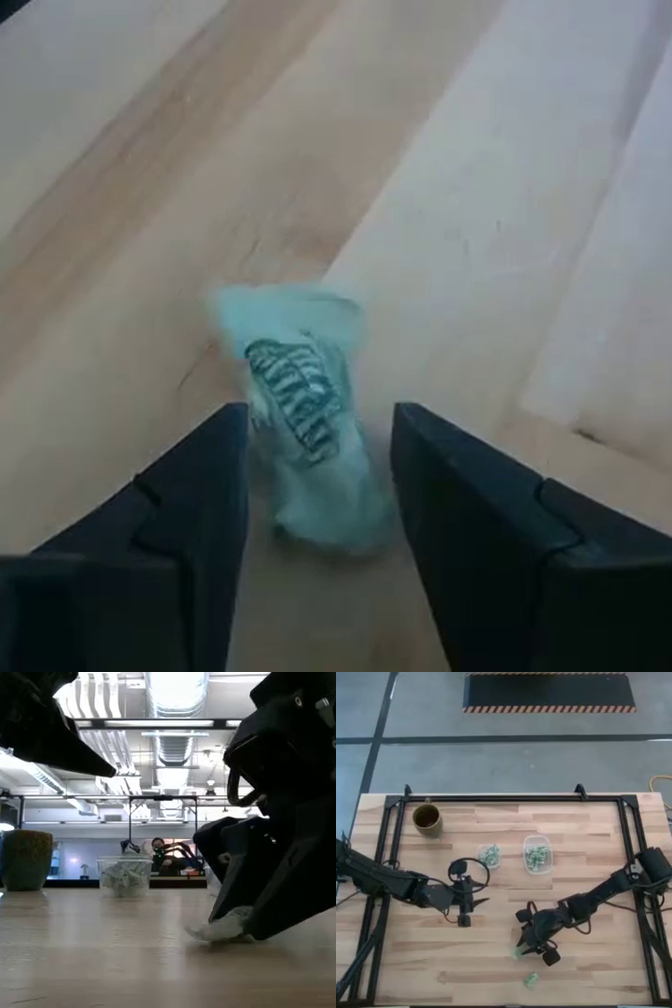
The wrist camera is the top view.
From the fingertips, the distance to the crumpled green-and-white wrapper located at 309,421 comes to 0.6 centimetres.
